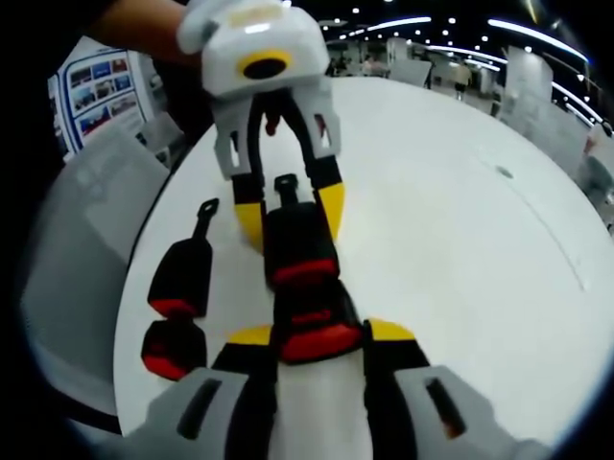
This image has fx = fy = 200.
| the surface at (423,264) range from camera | 6 in |
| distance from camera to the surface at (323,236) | 6 in |
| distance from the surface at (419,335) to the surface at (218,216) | 9 in |
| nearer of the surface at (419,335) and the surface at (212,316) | The surface at (419,335) |
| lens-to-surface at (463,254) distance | 6 in |
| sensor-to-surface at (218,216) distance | 9 in |
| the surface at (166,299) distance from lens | 5 in |
